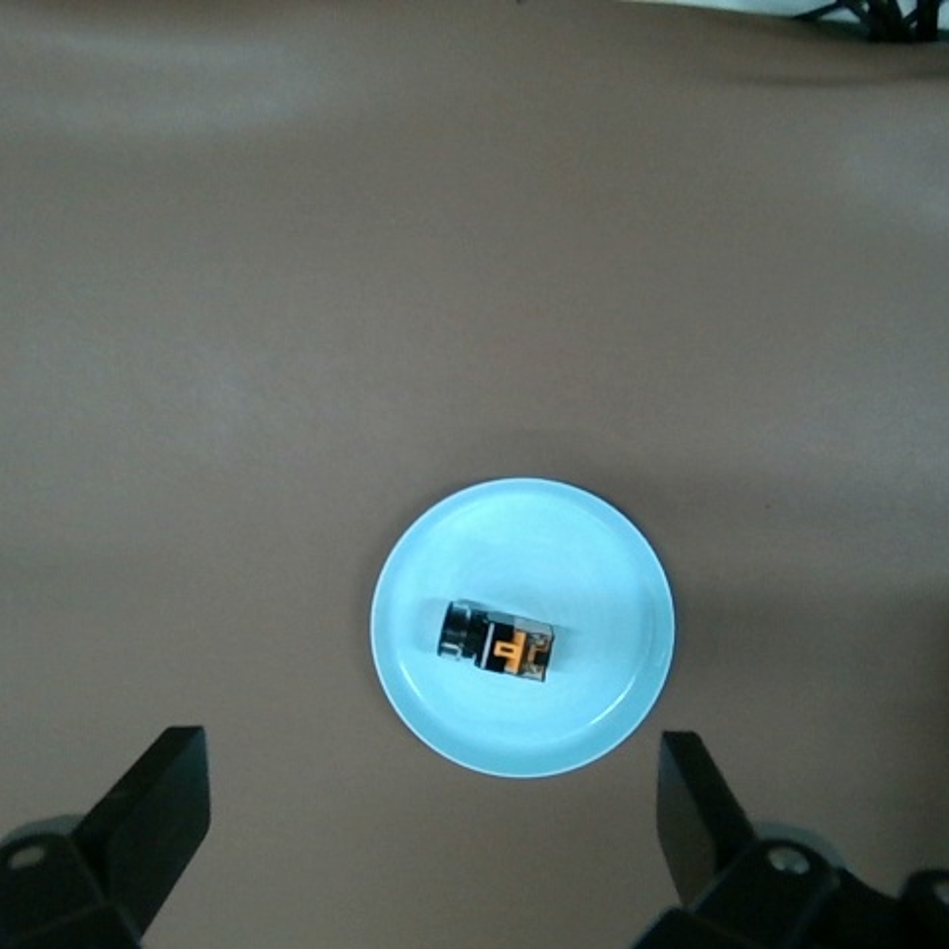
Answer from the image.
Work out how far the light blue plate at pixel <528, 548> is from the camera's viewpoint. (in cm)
approx. 48.2 centimeters
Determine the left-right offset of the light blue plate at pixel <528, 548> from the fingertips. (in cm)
right by 4.0 centimeters
